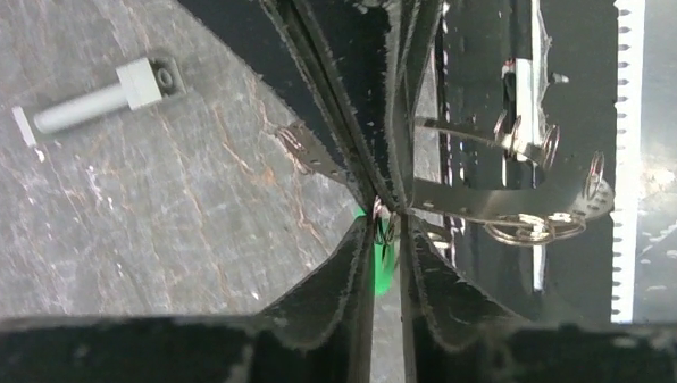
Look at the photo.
Camera distance of pixel (x=404, y=22)?
11.0 cm.
Compare the depth of pixel (x=486, y=279) and pixel (x=223, y=289); which is closer to the camera?
Pixel (x=486, y=279).
Assess if pixel (x=458, y=135) is at a larger distance from the camera than pixel (x=1, y=205). Answer yes or no.
No.
Check if pixel (x=657, y=90) is closer to camera than pixel (x=287, y=113). Answer yes or no.
Yes.
Pixel (x=287, y=113) to pixel (x=404, y=22), how far?
27.0 cm.
